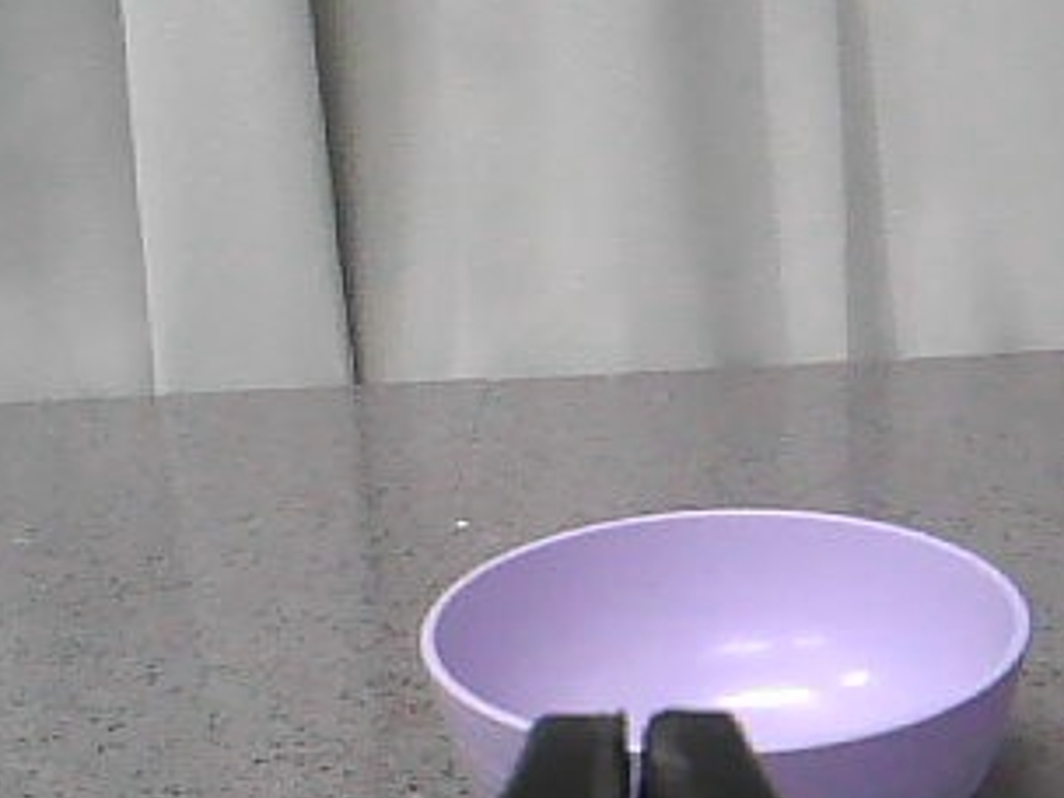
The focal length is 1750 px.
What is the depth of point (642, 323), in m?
0.826
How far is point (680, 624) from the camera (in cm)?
43.9
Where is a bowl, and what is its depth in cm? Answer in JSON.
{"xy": [862, 645], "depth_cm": 42.6}
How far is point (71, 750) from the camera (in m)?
0.469
